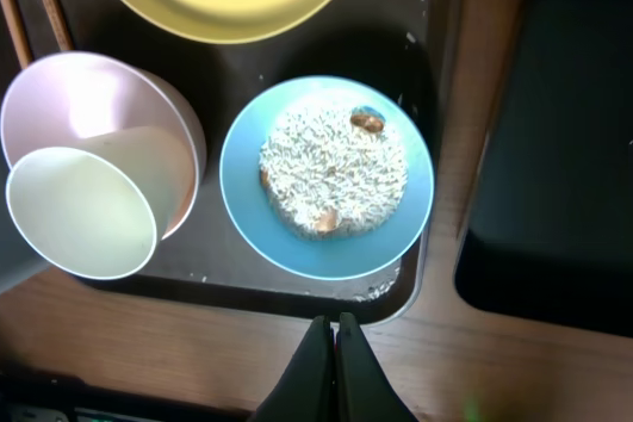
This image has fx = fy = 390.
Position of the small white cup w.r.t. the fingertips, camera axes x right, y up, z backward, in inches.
[-5.1, 1.7, -4.7]

